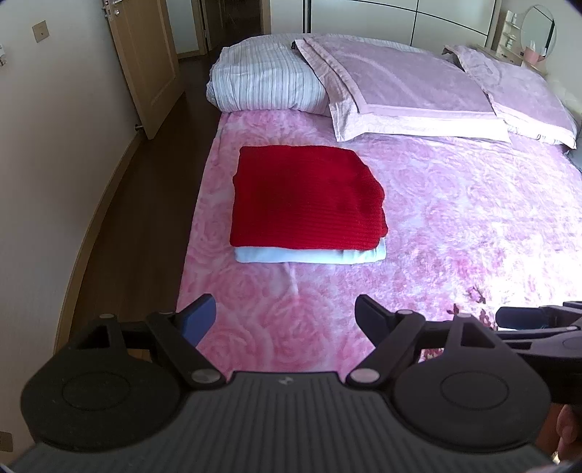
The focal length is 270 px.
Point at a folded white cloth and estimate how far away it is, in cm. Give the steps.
Position in the image: (309, 255)
Opposite edges: (235, 259), (385, 250)
Apparent span = sqrt((385 - 235)**2 + (259 - 250)**2) = 150 px
Actual span ~ 26.7 cm
Depth = focal length * actual span / apparent span = 270 * 26.7 / 150 = 48.1 cm
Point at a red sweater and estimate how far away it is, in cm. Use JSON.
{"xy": [306, 197], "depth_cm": 44.5}
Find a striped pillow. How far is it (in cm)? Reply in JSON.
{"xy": [266, 80], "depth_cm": 67.9}
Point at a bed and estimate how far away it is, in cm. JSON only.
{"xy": [473, 226], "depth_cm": 53.7}
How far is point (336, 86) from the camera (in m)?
0.654
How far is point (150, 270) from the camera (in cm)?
104.4
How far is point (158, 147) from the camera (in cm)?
151.0
